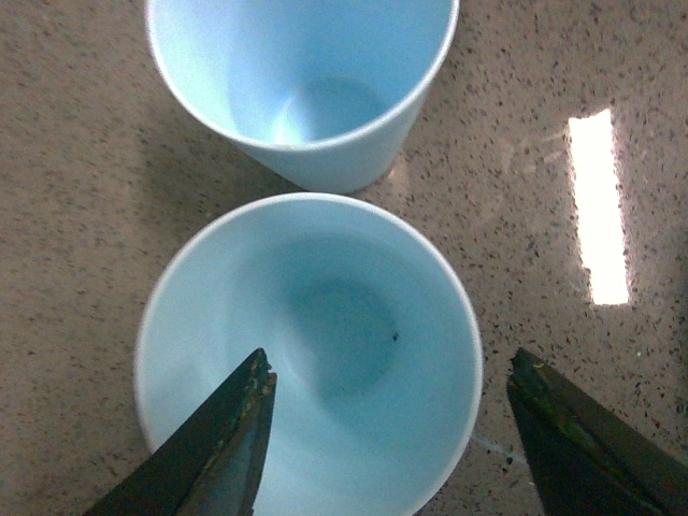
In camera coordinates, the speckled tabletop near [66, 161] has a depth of 19.8 centimetres.
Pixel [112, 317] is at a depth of 19.0 centimetres.
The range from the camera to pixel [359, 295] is 17.6 centimetres.
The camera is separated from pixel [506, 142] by 18.1 centimetres.
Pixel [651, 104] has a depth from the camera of 17.7 centimetres.
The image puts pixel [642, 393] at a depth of 16.8 centimetres.
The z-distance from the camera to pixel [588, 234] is 17.5 centimetres.
